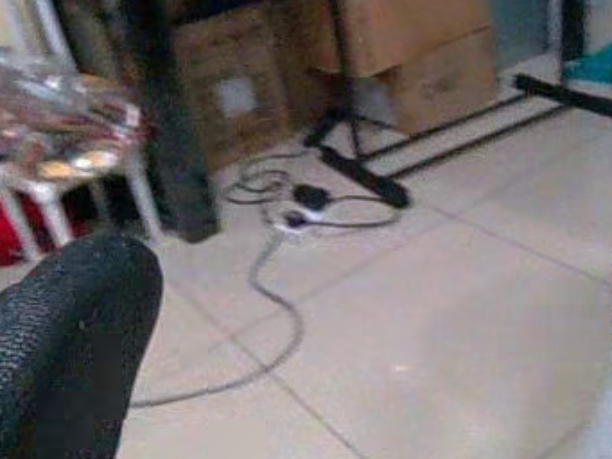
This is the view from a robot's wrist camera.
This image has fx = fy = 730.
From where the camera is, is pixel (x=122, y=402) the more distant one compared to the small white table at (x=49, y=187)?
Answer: No
